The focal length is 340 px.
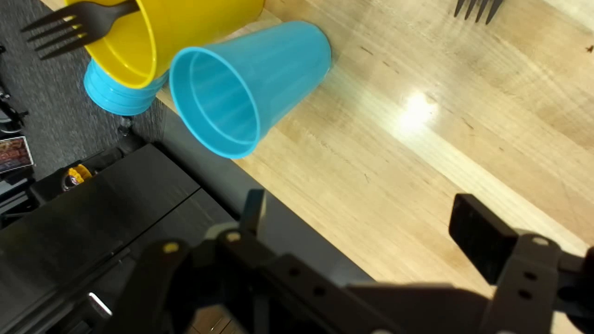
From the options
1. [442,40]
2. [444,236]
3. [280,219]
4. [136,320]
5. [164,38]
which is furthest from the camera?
[280,219]

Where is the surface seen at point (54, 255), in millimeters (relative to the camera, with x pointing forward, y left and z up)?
(1714, 1223, -448)

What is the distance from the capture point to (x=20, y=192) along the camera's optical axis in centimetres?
394.9

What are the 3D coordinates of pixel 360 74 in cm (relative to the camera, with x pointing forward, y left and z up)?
(27.8, -5.1, 7.5)

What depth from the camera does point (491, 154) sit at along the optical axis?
25.5 centimetres

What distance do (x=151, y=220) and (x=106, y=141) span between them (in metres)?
1.294

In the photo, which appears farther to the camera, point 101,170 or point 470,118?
point 101,170

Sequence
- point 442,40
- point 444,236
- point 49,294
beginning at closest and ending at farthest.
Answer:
point 442,40 < point 444,236 < point 49,294

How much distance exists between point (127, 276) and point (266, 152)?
176.9 centimetres

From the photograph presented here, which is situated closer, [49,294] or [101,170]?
[49,294]

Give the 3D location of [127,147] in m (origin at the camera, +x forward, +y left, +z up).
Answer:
(2.574, 1.281, 0.146)

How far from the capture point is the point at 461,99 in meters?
0.246

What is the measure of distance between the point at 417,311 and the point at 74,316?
1989 mm

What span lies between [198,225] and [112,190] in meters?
0.551

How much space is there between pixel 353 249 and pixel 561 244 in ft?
0.656

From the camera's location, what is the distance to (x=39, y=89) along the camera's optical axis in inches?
123.61

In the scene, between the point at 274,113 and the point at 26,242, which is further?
the point at 26,242

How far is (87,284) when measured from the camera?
5.603 feet

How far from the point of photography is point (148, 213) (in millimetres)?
2077

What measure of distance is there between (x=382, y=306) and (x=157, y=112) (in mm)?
2536

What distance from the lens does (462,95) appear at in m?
0.244

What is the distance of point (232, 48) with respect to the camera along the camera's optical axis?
0.200 meters

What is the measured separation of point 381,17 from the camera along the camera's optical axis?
0.802 ft
